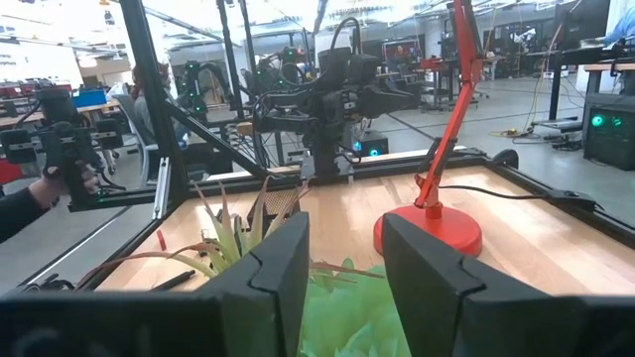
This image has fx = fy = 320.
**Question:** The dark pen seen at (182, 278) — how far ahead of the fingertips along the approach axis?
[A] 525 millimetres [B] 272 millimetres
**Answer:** B

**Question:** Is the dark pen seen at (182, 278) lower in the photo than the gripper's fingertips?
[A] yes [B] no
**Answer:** A

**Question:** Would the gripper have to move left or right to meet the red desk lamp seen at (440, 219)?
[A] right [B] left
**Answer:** A

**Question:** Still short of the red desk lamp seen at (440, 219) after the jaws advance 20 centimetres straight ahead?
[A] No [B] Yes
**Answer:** B

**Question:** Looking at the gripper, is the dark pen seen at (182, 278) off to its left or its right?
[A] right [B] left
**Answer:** B

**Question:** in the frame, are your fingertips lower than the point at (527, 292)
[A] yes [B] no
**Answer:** B

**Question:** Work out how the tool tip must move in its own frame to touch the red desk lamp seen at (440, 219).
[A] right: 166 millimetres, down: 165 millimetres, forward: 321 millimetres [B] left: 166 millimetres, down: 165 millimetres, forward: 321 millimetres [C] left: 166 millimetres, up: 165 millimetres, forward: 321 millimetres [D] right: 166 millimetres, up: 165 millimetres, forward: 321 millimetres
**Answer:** A

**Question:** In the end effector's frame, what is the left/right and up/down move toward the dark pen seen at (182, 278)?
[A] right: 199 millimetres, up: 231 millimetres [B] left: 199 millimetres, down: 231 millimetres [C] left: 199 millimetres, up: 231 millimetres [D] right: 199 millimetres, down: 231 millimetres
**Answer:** B

